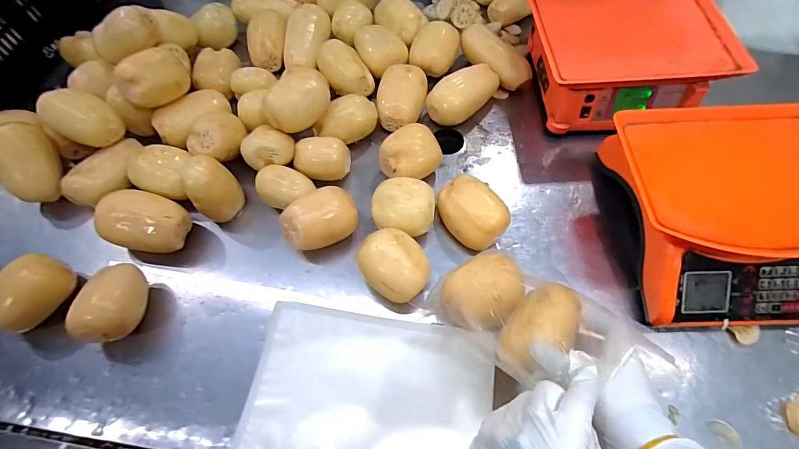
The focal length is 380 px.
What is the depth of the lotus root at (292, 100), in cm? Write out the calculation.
Opposite edges: (262, 100), (330, 100)
Physical size: about 10.9 cm
Apparent size = 330 - 262 = 68 px
Depth = focal length * physical size / apparent size = 380 * 10.9 / 68 = 60.9 cm
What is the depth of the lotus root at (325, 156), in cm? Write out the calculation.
Opposite edges: (293, 158), (351, 158)
Physical size: about 9.5 cm
Apparent size = 351 - 293 = 58 px
Depth = focal length * physical size / apparent size = 380 * 9.5 / 58 = 62.2 cm
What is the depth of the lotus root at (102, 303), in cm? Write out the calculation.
Opposite edges: (71, 304), (147, 303)
Physical size: about 10.6 cm
Apparent size = sqrt((147 - 71)^2 + (304 - 303)^2) = 76 px
Depth = focal length * physical size / apparent size = 380 * 10.6 / 76 = 53.0 cm
